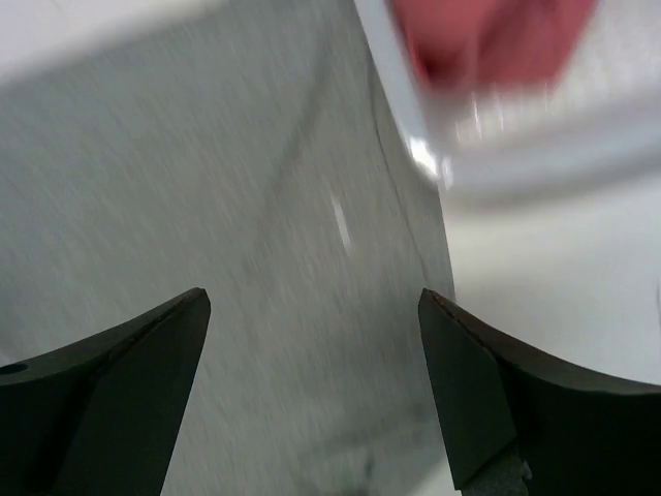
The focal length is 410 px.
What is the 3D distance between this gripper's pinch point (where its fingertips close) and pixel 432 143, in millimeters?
112

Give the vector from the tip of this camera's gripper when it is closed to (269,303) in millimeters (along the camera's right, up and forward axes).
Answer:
(-44, -23, 179)

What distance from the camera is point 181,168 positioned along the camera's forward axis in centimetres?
34.0

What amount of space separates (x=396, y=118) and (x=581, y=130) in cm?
16.4

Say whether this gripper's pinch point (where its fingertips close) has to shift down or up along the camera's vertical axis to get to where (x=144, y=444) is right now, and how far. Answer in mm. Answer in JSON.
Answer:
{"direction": "down", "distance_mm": 29}

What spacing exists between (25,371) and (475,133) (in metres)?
0.298

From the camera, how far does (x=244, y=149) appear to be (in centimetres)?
33.0

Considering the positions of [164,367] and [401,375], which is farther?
[401,375]

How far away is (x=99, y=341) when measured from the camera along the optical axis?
93 millimetres

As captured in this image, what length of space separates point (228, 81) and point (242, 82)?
1.2cm

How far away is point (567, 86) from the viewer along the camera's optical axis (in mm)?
285

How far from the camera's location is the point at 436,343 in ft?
0.418

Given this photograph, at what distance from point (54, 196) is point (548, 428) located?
0.421 metres

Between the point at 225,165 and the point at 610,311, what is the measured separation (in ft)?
1.023

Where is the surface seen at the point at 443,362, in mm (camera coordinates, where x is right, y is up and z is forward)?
(33, -32, 119)

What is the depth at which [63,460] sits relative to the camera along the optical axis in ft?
0.225

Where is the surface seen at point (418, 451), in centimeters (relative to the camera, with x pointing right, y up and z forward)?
(6.8, -15.1, 30.9)

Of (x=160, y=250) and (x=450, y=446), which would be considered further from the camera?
(x=160, y=250)

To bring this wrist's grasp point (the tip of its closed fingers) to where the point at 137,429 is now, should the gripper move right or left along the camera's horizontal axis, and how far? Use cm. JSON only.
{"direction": "left", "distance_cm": 3.9}

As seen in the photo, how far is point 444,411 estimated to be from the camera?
119 millimetres

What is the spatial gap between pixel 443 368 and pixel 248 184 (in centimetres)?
25.1

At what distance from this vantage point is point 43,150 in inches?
14.31

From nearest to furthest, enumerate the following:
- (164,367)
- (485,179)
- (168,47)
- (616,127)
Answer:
1. (164,367)
2. (485,179)
3. (616,127)
4. (168,47)

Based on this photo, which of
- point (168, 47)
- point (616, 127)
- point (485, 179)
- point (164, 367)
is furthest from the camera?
point (168, 47)

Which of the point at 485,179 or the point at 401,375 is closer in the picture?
the point at 485,179

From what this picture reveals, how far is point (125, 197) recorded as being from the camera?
0.350 meters

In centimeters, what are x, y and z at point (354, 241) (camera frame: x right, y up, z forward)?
(1.9, 1.0, 31.6)
